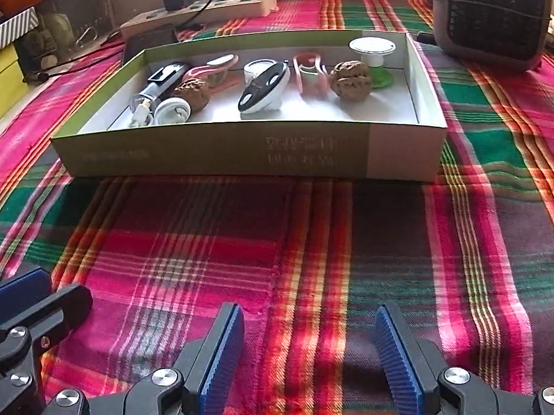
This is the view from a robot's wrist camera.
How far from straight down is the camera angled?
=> around 44 deg
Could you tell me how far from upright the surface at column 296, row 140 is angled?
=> around 1 deg
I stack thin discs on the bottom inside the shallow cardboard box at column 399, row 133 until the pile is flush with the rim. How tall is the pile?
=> around 0.034 metres
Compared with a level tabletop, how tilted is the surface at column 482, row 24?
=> around 86 deg
